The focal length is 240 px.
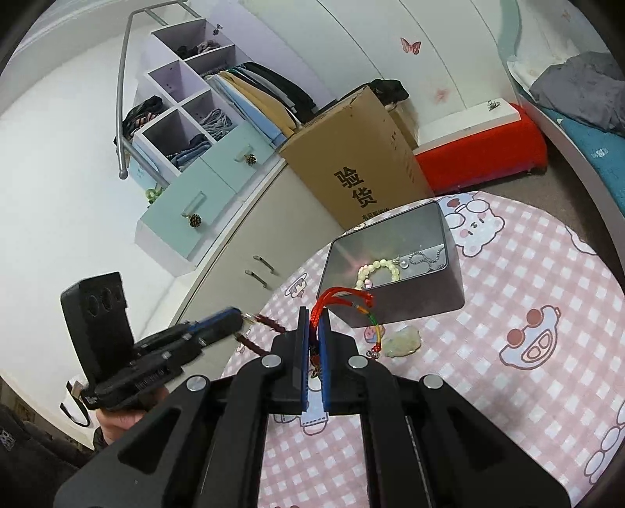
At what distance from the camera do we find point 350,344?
0.302ft

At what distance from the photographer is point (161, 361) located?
131 mm

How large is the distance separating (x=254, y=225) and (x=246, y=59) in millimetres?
1192

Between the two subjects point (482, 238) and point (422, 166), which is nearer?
point (482, 238)

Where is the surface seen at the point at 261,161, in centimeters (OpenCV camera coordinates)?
(-24.3, -45.0, 108.7)

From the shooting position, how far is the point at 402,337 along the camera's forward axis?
0.723ft

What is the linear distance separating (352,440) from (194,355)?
6.52 inches

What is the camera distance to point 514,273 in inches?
6.81

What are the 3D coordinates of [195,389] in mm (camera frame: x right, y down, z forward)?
(-37, 43, 61)

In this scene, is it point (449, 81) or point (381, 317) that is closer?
point (381, 317)

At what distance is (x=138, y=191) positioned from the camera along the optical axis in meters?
0.990

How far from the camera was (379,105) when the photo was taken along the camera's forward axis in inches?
35.83

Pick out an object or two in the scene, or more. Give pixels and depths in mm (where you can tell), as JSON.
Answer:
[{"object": "pale green stone pendant", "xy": [402, 342], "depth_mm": 216}, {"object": "red bench", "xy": [484, 152], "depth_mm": 908}, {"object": "red cord bracelet", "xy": [340, 297]}, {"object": "pale bead bracelet", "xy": [377, 272]}, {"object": "thin silver chain", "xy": [422, 257]}, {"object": "tall brown cardboard box", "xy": [363, 164], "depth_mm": 915}]

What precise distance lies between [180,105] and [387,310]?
1154mm

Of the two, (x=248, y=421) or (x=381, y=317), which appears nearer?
(x=248, y=421)

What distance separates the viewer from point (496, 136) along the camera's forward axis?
2.647 feet

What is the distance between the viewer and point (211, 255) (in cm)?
78.1

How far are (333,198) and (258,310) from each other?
618 mm
